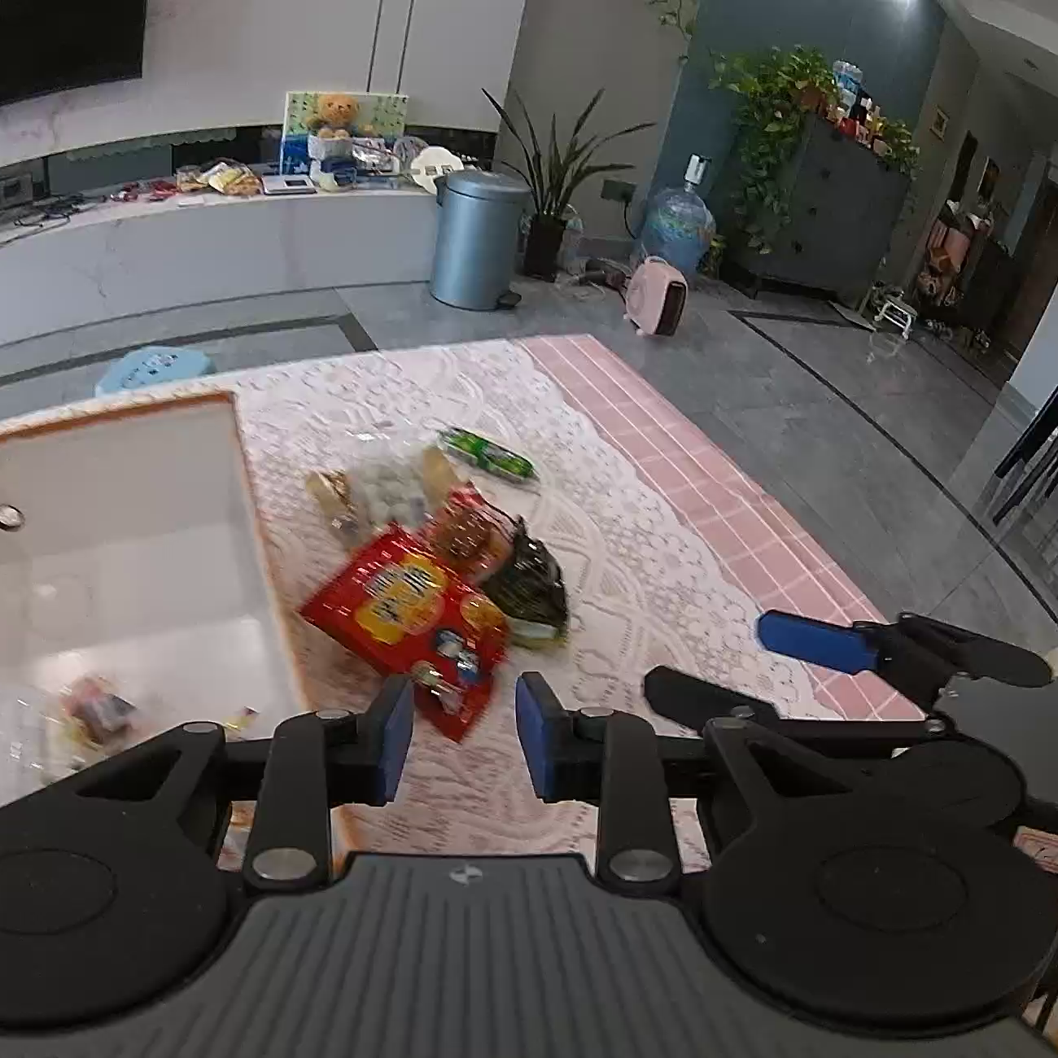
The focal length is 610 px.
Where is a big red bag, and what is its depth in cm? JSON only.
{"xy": [406, 607], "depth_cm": 36.2}
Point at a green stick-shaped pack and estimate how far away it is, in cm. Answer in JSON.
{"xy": [487, 454], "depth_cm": 50.8}
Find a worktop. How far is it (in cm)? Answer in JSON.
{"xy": [732, 522], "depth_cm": 53.4}
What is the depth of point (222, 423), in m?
0.36
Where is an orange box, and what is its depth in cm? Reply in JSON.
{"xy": [80, 570], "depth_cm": 36.9}
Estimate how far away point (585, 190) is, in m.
2.08
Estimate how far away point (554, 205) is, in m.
1.87
